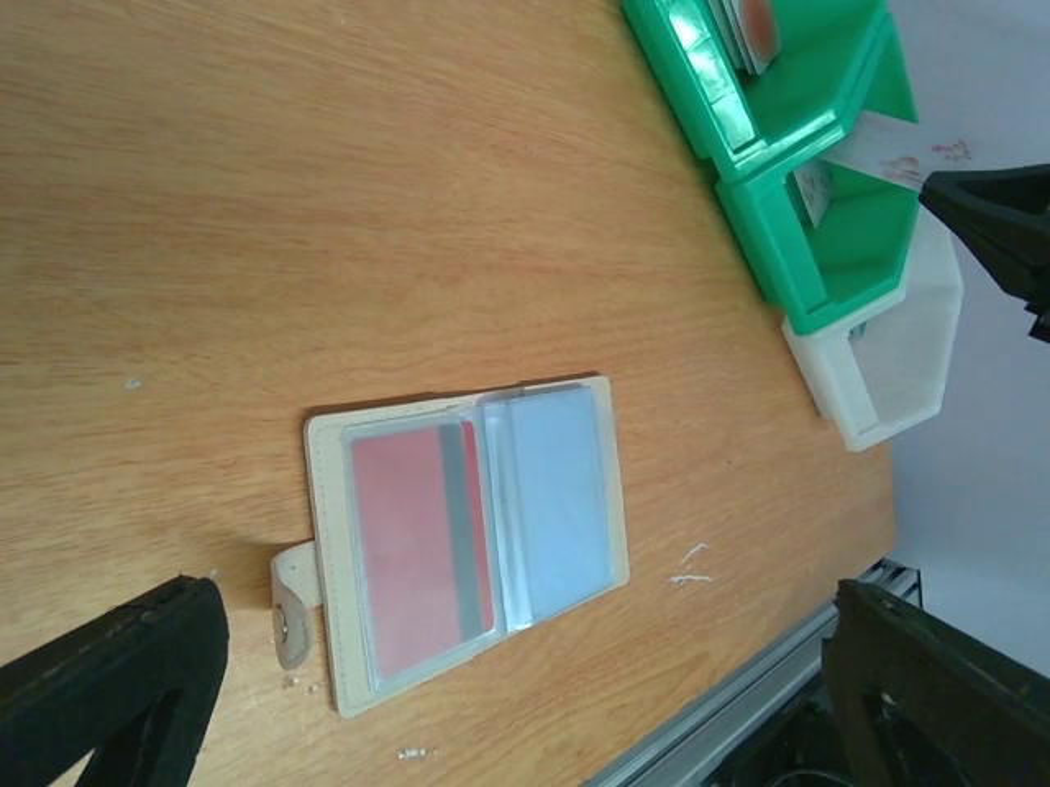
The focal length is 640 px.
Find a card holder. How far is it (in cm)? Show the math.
Pixel: (468, 512)
Edge pixels: (427, 402), (463, 662)
Span in pixels = √((463 − 427)² + (662 − 402)²) = 262 px
True span ≈ 10.2 cm
Depth = focal length × true span ÷ span in pixels = 640 × 10.2 ÷ 262 = 24.9 cm
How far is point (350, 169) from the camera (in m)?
0.23
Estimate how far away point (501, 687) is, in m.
0.27
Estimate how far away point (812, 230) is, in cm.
47.7
